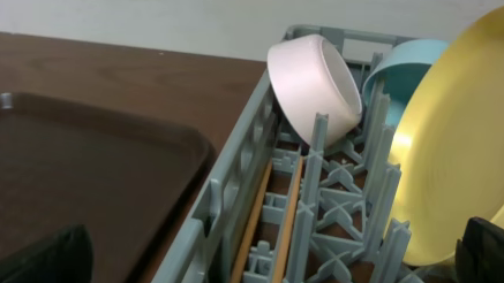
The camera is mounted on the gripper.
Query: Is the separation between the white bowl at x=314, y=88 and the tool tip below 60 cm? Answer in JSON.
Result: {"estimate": true}
